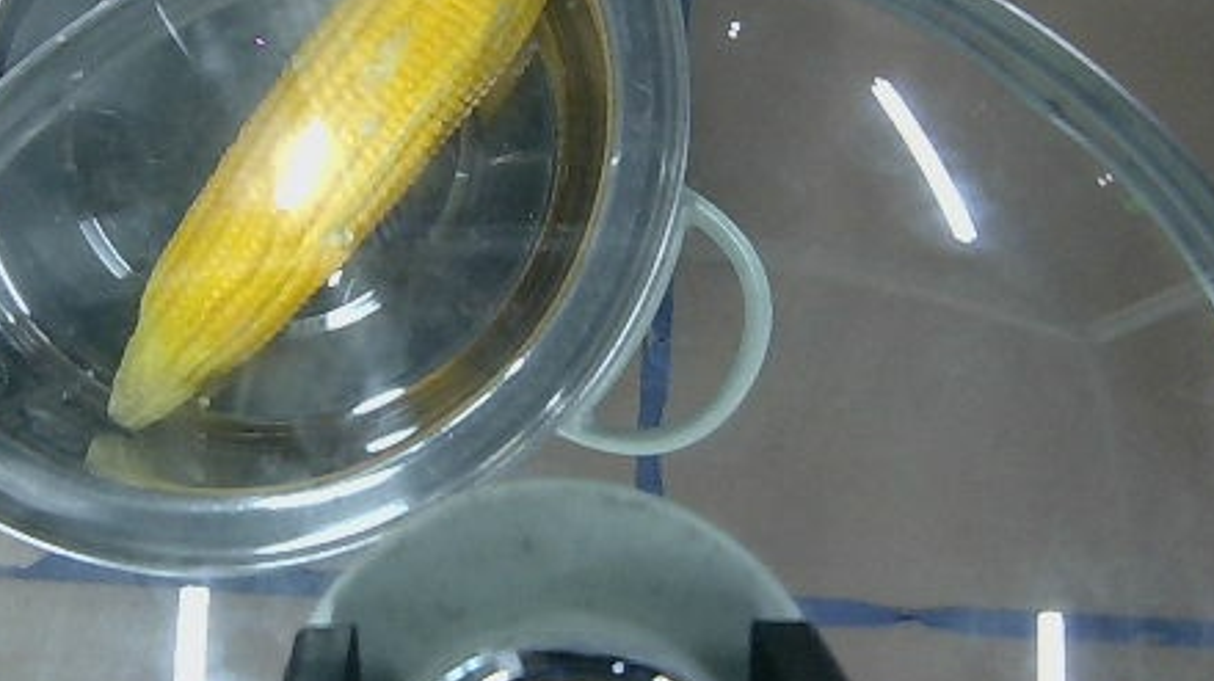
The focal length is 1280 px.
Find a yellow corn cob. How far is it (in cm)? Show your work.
Pixel: (431, 23)
Opposite edges: (247, 121), (374, 227)
Size in pixels = sqrt((374 - 247)^2 + (227 - 121)^2) = 165 px
Real size ≈ 4.8 cm
Distance from the camera = focal length * real size / size in pixels = 1280 * 4.8 / 165 = 37.2 cm
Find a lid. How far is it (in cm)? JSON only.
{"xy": [1025, 450], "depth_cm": 45.0}
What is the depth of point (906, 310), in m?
0.451
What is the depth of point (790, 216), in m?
0.452
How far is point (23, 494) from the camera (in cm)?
32.2
